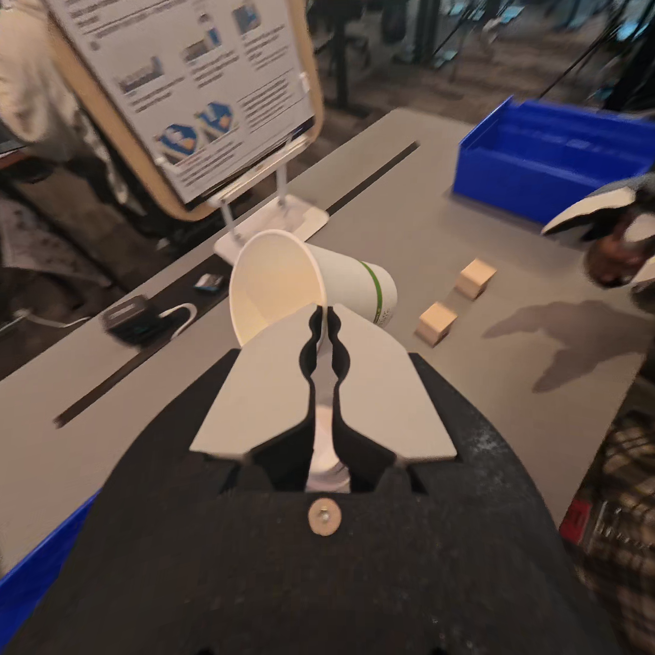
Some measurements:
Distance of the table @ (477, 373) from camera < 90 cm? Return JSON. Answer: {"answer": true}
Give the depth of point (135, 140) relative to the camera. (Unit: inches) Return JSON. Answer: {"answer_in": 13.4}
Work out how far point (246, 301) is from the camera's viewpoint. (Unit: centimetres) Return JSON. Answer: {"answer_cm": 18.5}
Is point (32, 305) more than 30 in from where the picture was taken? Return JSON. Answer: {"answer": true}
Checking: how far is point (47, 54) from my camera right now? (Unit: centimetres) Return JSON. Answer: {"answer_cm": 72.4}
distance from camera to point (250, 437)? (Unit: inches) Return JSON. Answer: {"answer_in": 2.6}
